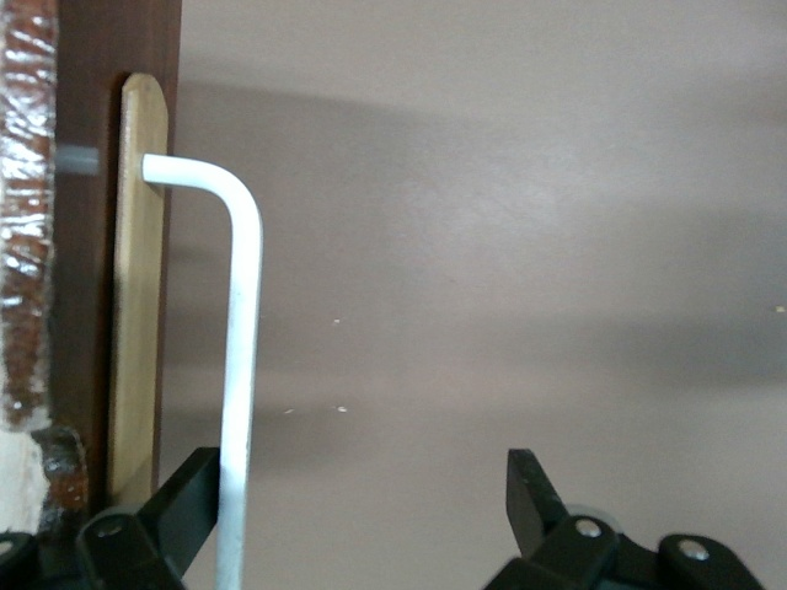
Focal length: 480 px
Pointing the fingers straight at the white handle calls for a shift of 50 mm to the left and 99 mm up.
